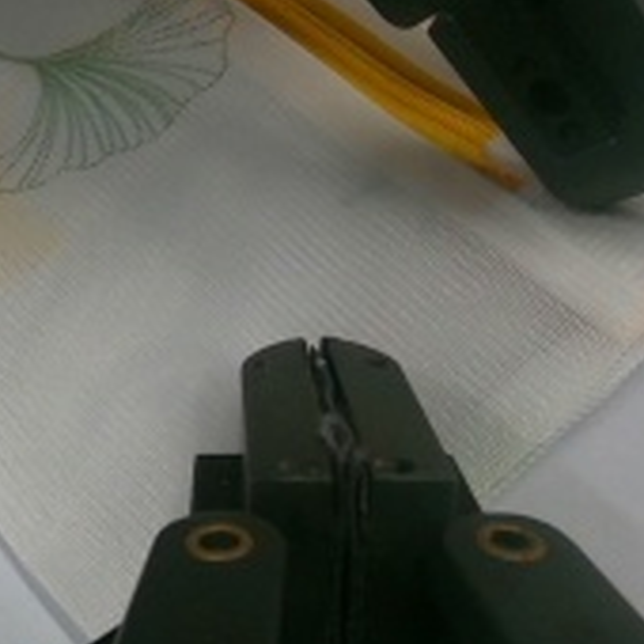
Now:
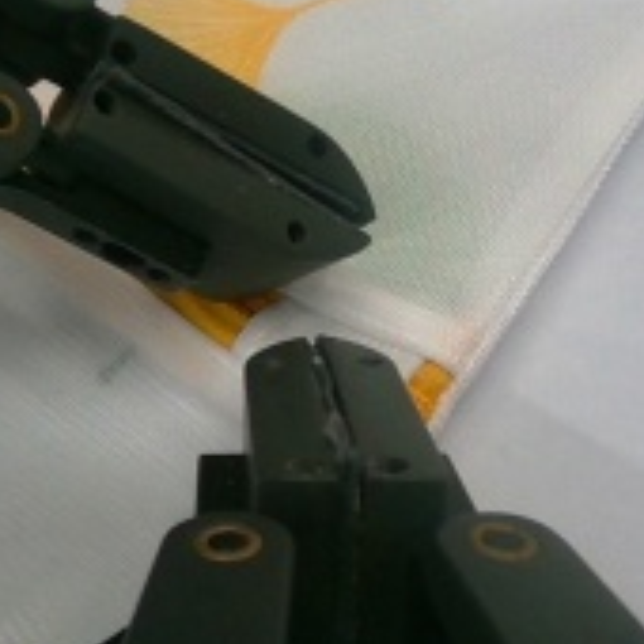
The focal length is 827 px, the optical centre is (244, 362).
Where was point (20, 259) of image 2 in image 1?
[273, 90]
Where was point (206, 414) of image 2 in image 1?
[462, 254]
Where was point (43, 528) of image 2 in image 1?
[285, 334]
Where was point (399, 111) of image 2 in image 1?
out of view
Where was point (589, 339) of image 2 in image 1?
out of view
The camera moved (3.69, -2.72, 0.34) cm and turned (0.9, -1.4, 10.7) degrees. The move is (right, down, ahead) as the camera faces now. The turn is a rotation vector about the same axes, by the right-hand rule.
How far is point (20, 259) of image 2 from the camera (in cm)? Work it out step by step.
Match in image 1: (273, 90)
Lens distortion: small
With the camera's turn undone = (273, 90) rotated by (-0.9, 1.4, -10.7) degrees = (243, 102)
Parallax in x = 243 - 20 = 223 px
Pixels from centre = 243 - 244 = -1 px
Depth = (focal length · move right - pixels from centre · move ahead) / parallax = (827 · 3.69 - (-1) · 0.34) / 223 = (3051.63 - (-0.34)) / 223 = 3051.97 / 223 = 13.7 cm
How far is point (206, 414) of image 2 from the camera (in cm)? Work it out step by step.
Match in image 1: (462, 254)
Lens distortion: small
With the camera's turn undone = (462, 254) rotated by (-0.9, 1.4, -10.7) degrees = (460, 226)
Parallax in x = 460 - 206 = 254 px
Pixels from centre = 460 - 244 = 216 px
Depth = (focal length · move right - pixels from centre · move ahead) / parallax = (827 · 3.69 - 216 · 0.34) / 254 = (3051.63 - 73.44) / 254 = 2978.19 / 254 = 11.7 cm
